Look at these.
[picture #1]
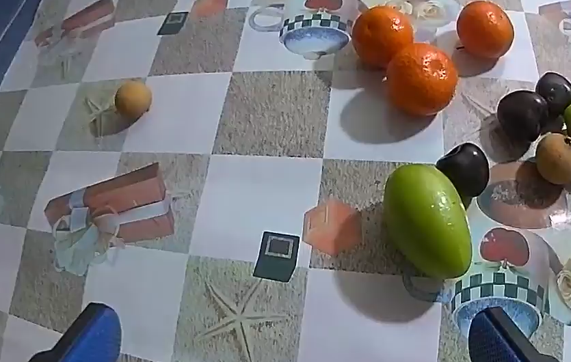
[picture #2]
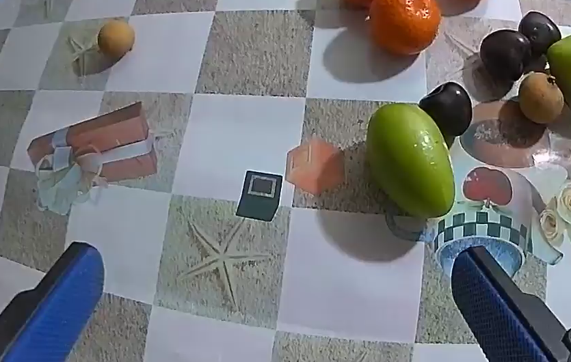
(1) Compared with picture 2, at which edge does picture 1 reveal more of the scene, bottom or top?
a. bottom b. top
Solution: b.
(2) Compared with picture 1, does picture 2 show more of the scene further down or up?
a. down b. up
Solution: a.
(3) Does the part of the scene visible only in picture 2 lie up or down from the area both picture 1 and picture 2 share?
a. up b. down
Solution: b.
